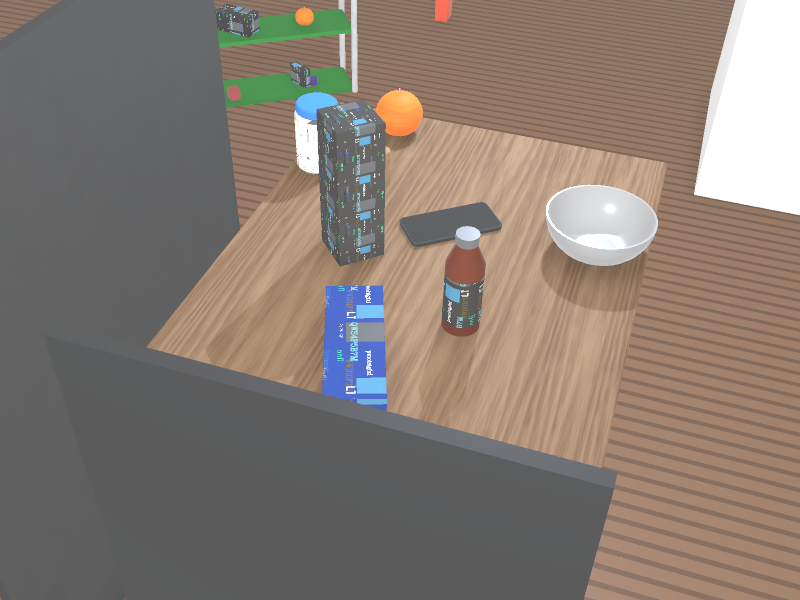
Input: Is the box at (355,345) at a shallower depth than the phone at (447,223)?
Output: yes
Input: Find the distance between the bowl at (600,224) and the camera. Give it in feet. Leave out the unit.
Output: 4.5
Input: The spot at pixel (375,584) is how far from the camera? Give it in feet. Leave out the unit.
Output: 3.5
